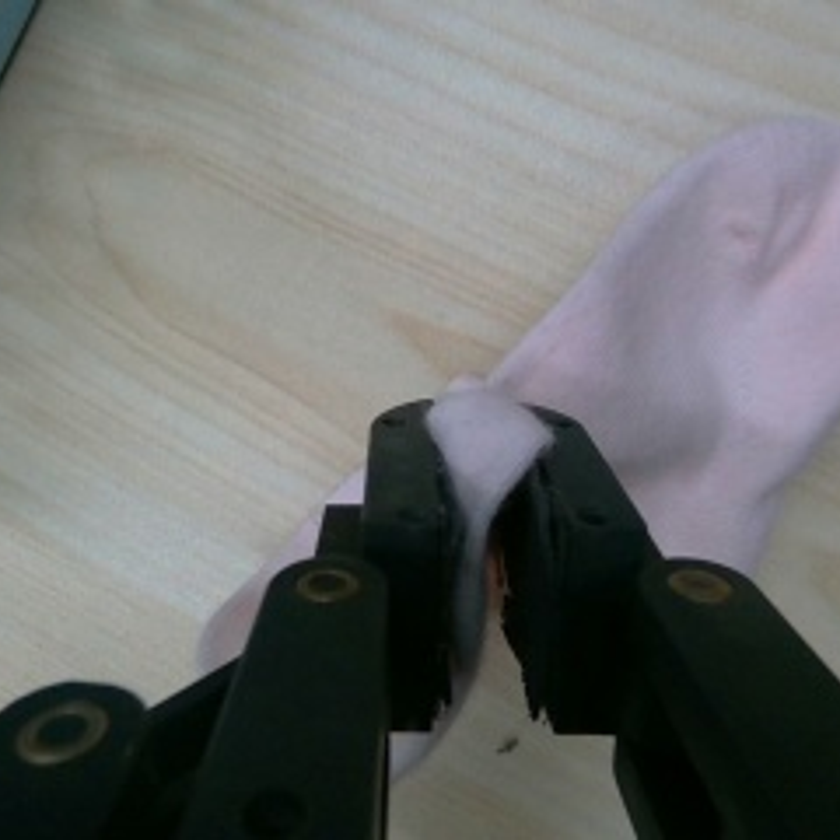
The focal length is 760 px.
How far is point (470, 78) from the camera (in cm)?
14.2
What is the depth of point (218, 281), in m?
0.147
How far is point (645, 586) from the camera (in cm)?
7.1
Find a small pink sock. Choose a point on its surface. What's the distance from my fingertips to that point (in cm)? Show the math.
Where the fingertips would meet: pixel (464, 463), depth ≈ 11.2 cm
Small pink sock: pixel (736, 313), depth ≈ 11.4 cm
Forward = object depth - fingertip depth = 11.4 - 11.2 = 0.2 cm
Right of the fingertips ≈ 4.1 cm
Down from the fingertips ≈ -2.2 cm
Distance = √(forward² + right² + down²) = √(0.2² + 4.1² + (-2.2)²) = 4.7 cm
